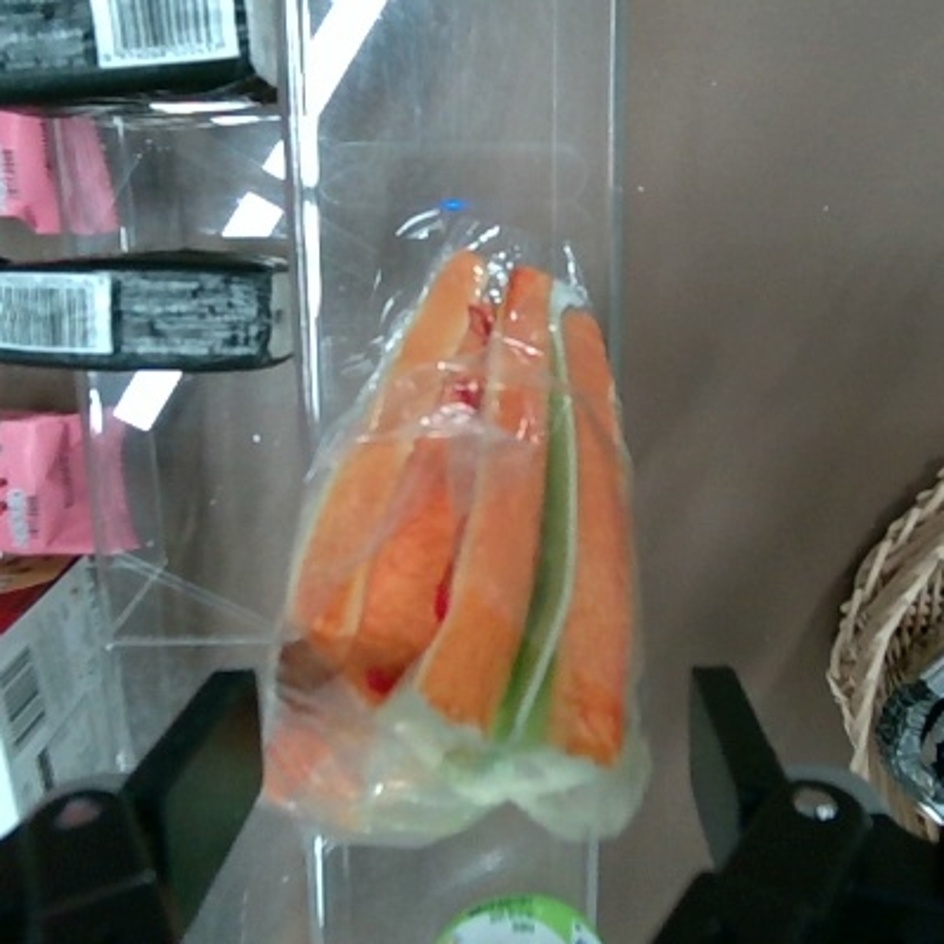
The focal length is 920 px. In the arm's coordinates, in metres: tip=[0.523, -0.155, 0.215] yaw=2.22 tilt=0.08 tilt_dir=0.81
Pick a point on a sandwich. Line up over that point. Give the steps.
Sandwich: pixel (462, 554)
Where the gripper would land: (481, 690)
Error right in the picture ≈ -0.002 m
Error up in the picture ≈ 0.029 m
Picture right, in the arm's axes = (cos(yaw), sin(yaw)) = (cos(2.22), sin(2.22)) = (-0.605, 0.797)
Picture up, in the arm's axes = (-sin(yaw), cos(yaw)) = (-0.797, -0.605)
Move = error right × picture right + error up × picture up = -0.002 × (-0.605, 0.797) + 0.029 × (-0.797, -0.605) = (-0.022, -0.019) m
Goal = tip + move = (0.523, -0.155) + (-0.022, -0.019) = (0.501, -0.174) m
Distance to move = √((-0.022)² + (-0.019)²) = 0.029 m
Already lined up (within 0.02 m)? 0.029 ≥ 0.02, so no
